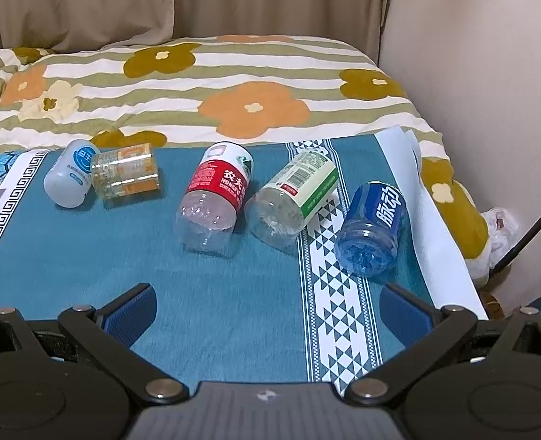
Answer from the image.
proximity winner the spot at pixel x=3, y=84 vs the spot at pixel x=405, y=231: spot at pixel x=405, y=231
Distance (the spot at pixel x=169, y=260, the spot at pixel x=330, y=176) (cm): 20
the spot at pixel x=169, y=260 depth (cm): 36
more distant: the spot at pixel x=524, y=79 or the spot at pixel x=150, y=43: spot at pixel x=150, y=43
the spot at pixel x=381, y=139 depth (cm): 52
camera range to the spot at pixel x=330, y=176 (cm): 39
